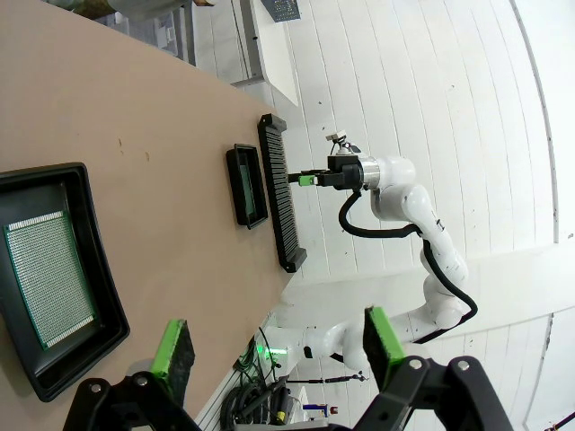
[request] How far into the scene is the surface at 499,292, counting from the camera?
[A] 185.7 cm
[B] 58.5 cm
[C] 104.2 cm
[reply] A
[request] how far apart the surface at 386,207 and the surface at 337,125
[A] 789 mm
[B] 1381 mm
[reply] B
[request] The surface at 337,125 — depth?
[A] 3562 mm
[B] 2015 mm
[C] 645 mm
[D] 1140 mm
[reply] B
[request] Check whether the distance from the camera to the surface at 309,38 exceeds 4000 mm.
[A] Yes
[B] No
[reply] B
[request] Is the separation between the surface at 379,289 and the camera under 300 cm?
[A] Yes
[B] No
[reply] A
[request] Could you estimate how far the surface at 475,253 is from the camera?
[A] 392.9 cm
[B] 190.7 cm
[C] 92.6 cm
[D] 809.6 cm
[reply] B
